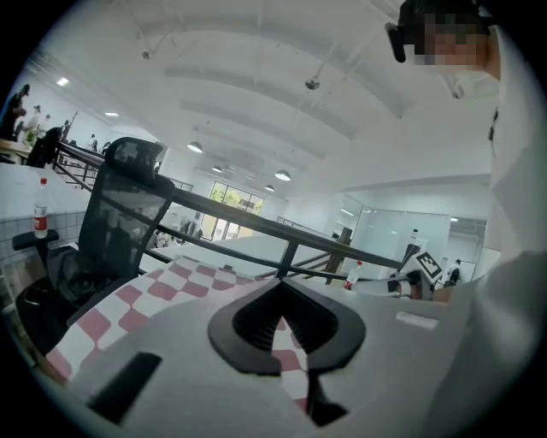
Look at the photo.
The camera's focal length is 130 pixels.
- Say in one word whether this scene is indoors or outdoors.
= Indoors
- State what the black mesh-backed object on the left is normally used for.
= Sitting on
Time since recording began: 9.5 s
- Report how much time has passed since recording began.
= 9.5 seconds have passed since recording began.
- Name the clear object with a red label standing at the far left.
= A plastic bottle
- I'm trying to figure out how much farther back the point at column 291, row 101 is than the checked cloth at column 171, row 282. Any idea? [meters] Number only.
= 2.16
